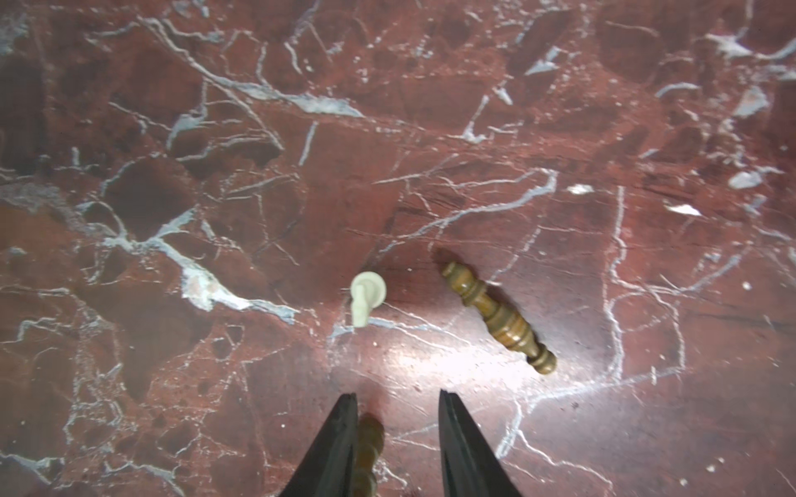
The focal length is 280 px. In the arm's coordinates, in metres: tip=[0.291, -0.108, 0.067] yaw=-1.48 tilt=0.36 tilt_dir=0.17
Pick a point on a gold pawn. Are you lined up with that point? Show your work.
Gold pawn: pixel (510, 328)
Going straight down, the gripper lands at: (400, 335)
Gap right in the image ≈ 0.051 m
Gap up in the image ≈ 0.010 m
Image right, in the arm's axes = (cos(yaw), sin(yaw)) = (cos(-1.48), sin(-1.48)) = (0.091, -0.996)
Image up, in the arm's axes = (-sin(yaw), cos(yaw)) = (0.996, 0.091)
Move = gap right * image right + gap up * image up = 0.051 * (0.091, -0.996) + 0.010 * (0.996, 0.091) = (0.015, -0.050) m
Target = tip + move = (0.291, -0.108) + (0.015, -0.050) = (0.306, -0.158) m
Distance to move = sqrt(0.015^2 + (-0.050)^2) = 0.052 m
Lined up (within 0.02 m)? 0.052 >= 0.02, so no
